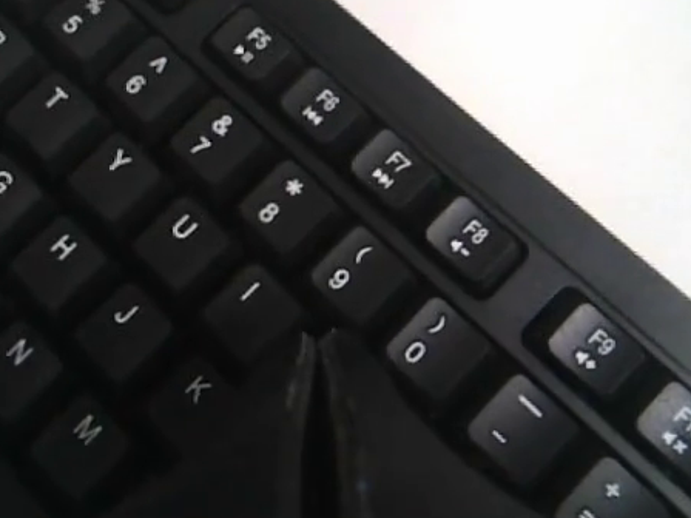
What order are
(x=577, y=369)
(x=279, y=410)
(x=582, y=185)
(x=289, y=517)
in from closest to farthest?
1. (x=289, y=517)
2. (x=279, y=410)
3. (x=577, y=369)
4. (x=582, y=185)

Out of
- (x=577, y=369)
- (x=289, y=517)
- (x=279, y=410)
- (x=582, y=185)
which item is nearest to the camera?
(x=289, y=517)

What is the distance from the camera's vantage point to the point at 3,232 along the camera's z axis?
0.144 m

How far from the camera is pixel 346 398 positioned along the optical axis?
0.094 m

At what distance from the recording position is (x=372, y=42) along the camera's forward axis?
5.95 inches

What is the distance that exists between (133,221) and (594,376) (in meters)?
0.089

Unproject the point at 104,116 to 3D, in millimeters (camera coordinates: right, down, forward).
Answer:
(-48, -29, 149)

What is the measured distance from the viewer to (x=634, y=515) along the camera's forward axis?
0.438 ft

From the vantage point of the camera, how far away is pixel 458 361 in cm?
13.8

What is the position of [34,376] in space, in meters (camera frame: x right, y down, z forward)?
(-0.057, 0.022, 0.140)

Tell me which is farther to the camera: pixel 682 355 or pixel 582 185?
pixel 582 185

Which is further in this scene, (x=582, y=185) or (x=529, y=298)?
(x=582, y=185)

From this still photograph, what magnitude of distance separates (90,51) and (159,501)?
10.9 centimetres

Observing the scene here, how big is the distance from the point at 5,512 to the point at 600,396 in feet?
0.351

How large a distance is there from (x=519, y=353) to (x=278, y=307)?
0.144ft

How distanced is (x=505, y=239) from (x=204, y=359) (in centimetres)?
5.9

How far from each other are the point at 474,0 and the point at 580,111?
35mm

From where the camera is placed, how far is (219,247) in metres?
0.143

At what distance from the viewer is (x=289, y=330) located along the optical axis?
0.459 ft

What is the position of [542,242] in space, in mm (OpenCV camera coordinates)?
(36, -3, 143)

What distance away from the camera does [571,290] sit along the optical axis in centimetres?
14.1

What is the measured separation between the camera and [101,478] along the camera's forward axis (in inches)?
5.38

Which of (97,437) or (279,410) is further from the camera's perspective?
(97,437)
